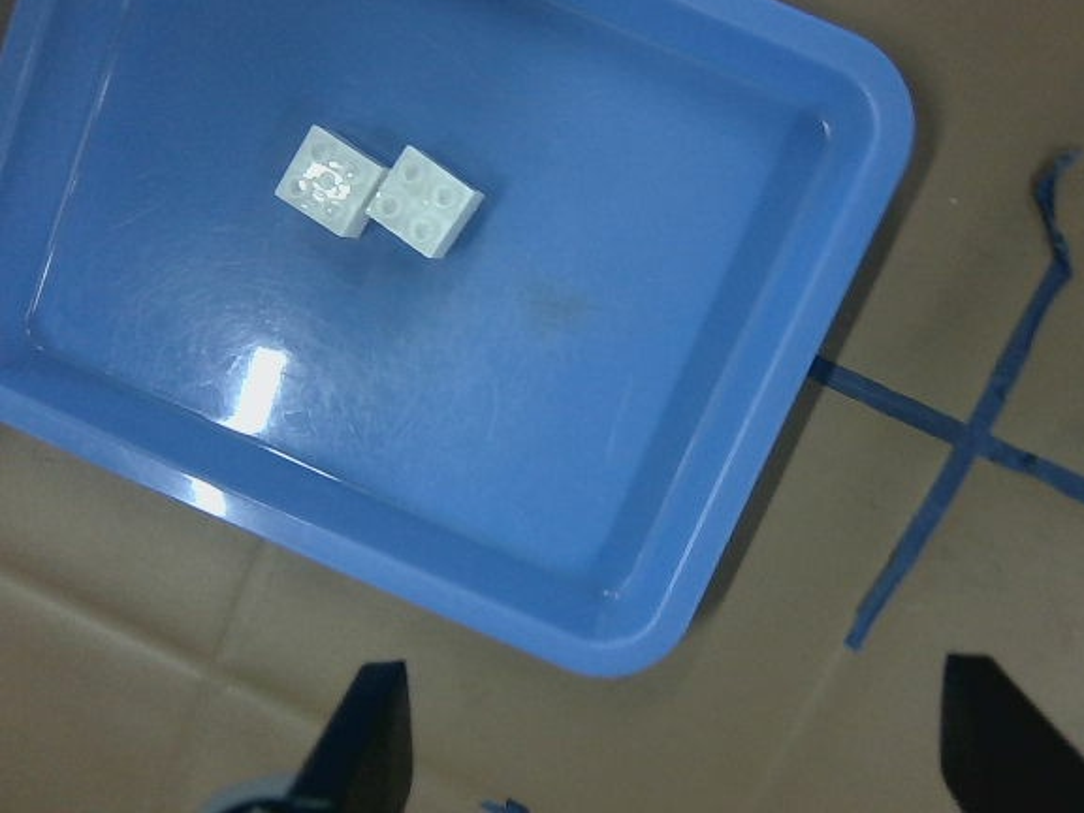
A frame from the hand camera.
Measure the width of the block at [332, 181] from the image. Answer in cm.

Roughly 3.4 cm

Compute the depth of the blue tray in camera coordinates. Answer in cm.

Roughly 37.1 cm

How far away does the block at [332, 181] sit from the point where this was shot in cm?

Roughly 34.5 cm

